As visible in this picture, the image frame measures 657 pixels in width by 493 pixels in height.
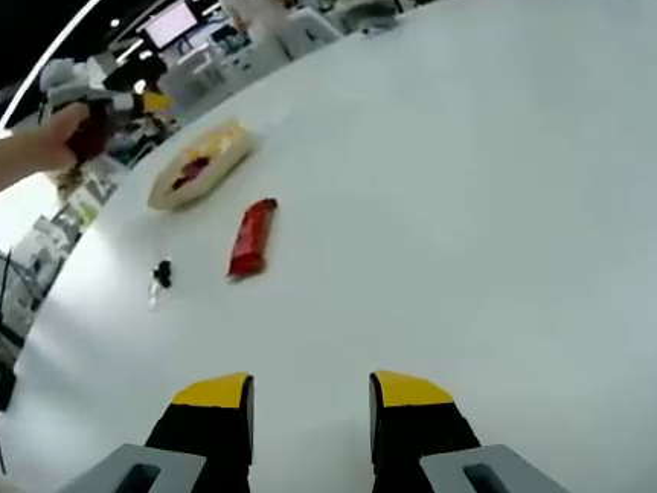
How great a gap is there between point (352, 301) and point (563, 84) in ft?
0.948

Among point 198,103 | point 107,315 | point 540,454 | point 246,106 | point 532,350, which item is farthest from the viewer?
point 198,103

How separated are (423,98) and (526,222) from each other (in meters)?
0.222

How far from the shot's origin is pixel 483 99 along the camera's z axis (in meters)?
0.269

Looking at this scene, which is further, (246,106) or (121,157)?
(121,157)

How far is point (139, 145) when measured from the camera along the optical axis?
7.048ft

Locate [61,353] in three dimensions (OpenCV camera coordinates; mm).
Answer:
(-379, 164, 328)

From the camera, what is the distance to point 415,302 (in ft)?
0.555

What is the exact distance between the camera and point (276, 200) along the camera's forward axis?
0.995 feet

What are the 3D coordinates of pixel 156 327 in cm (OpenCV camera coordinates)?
(-15.9, 7.8, 26.4)

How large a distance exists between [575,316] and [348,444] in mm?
121

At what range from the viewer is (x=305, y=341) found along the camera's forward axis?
18.5 centimetres

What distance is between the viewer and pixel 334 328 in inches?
7.15

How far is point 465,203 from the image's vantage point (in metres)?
0.198

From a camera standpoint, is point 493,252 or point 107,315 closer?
point 493,252

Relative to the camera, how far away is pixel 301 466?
0.131m

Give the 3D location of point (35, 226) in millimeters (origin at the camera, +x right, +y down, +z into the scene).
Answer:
(-3642, -167, 2792)

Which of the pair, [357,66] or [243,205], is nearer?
[243,205]

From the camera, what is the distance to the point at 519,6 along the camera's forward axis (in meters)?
0.448

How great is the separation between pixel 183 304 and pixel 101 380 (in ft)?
0.426

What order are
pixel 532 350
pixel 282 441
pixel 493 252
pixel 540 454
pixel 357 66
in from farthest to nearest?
pixel 357 66 → pixel 493 252 → pixel 282 441 → pixel 532 350 → pixel 540 454

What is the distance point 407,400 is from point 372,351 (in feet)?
0.254

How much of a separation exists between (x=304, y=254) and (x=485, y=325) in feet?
0.462
